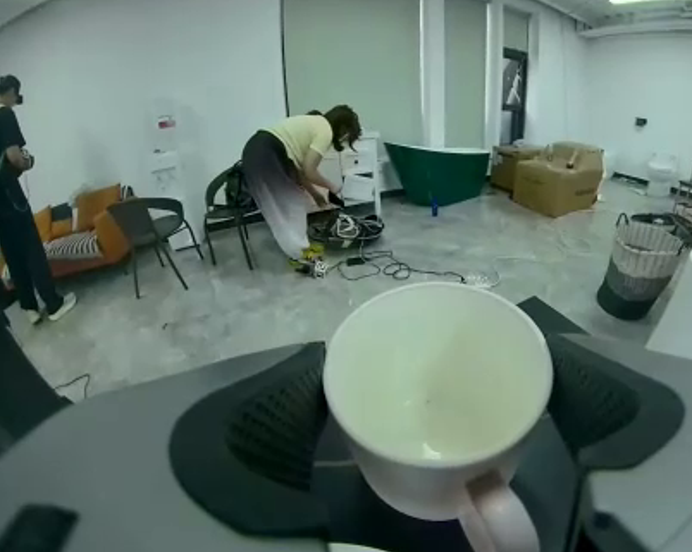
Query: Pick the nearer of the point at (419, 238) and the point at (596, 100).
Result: the point at (419, 238)
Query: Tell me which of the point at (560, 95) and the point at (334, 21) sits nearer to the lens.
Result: the point at (334, 21)
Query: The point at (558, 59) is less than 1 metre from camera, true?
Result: no
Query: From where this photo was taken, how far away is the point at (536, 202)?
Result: 1.99 metres
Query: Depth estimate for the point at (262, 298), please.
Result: 1.63 metres
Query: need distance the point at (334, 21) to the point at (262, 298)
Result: 2.65 metres
